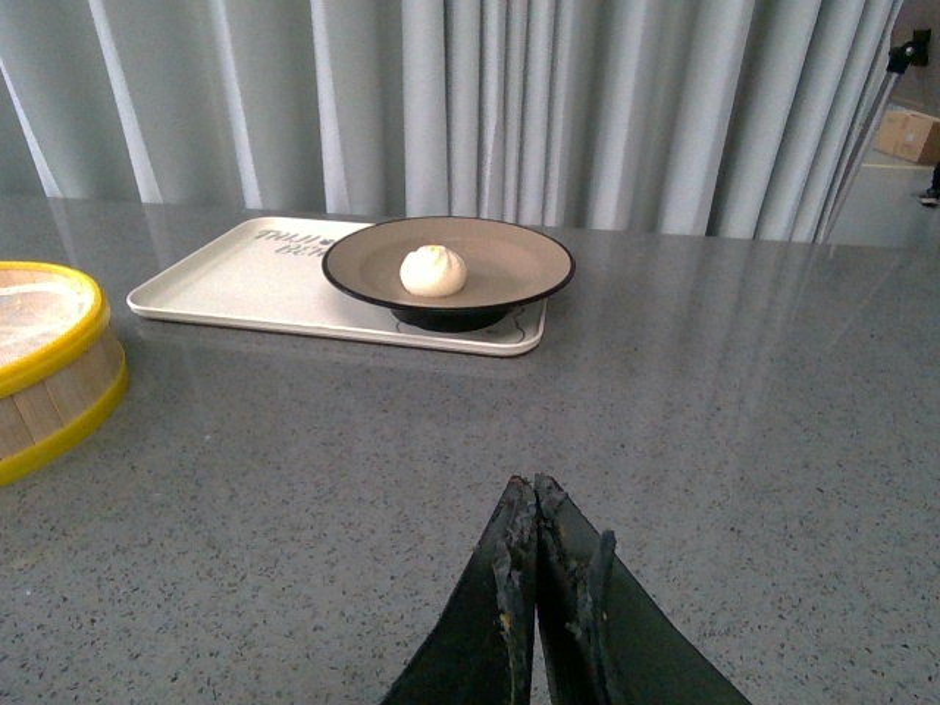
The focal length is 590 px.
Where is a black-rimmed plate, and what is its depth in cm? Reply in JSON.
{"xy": [517, 265], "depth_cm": 55.6}
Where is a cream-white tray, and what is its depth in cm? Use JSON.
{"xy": [256, 278], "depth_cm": 59.7}
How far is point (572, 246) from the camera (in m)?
0.70
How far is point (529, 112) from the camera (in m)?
0.69
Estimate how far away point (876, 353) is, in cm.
48.6
